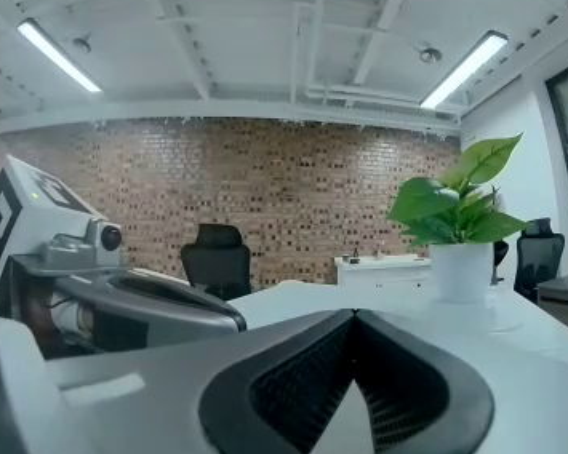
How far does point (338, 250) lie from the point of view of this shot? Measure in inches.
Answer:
Roughly 107.8 in from the viewpoint.
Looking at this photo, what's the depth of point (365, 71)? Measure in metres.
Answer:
2.057 m.
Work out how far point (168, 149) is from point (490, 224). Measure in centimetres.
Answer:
Approximately 339.9 cm.
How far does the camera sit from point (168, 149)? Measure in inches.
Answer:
Estimated at 118.1 in.
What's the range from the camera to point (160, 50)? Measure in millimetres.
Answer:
Maybe 2270 mm.
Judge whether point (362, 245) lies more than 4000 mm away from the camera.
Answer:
Nope
